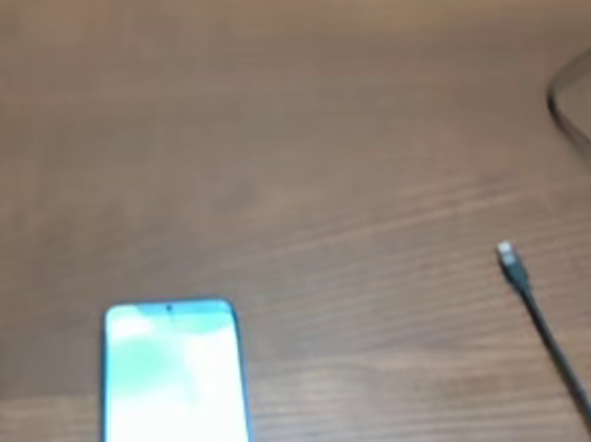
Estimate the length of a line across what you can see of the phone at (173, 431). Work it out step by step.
Physical span ≈ 7.5 cm
Opposite edges: (104, 431), (249, 431)
Apparent span = 249 - 104 = 145 px
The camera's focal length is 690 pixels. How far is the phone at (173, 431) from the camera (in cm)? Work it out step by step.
Distance = focal length * physical span / apparent span = 690 * 7.5 / 145 = 35.7 cm
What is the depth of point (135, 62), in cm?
51.7
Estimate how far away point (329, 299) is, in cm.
41.5
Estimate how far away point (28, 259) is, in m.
0.41
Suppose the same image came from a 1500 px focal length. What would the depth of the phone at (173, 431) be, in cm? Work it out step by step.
Distance = focal length * physical span / apparent span = 1500 * 7.5 / 145 = 77.6 cm
